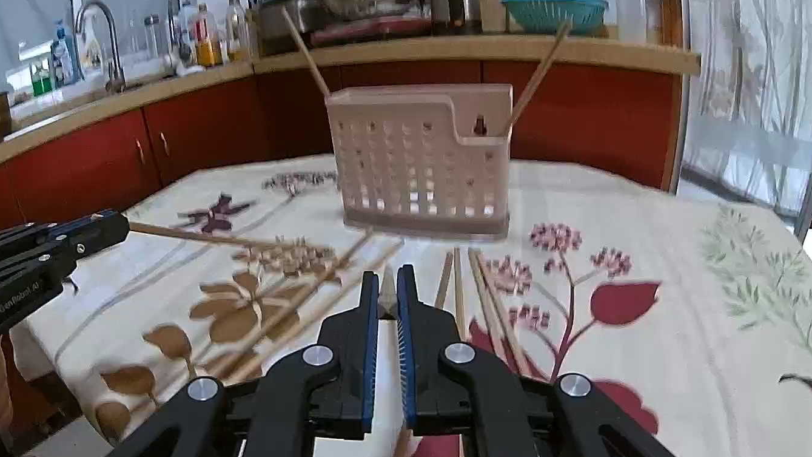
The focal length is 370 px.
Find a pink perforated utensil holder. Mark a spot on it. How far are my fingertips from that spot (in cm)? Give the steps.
Where the fingertips would meet: at (389, 292), depth ≈ 12.9 cm
Pink perforated utensil holder: at (417, 165), depth ≈ 35.5 cm
Forward = object depth − fingertip depth = 35.5 − 12.9 = 22.6 cm
Right of the fingertips ≈ 2.9 cm
Down from the fingertips ≈ -5.9 cm
Total distance = √(forward² + right² + down²) = √(22.6² + 2.9² + (-5.9)²) = 23.5 cm
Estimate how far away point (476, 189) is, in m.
0.347
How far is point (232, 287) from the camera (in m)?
0.331
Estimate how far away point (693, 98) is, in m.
0.954
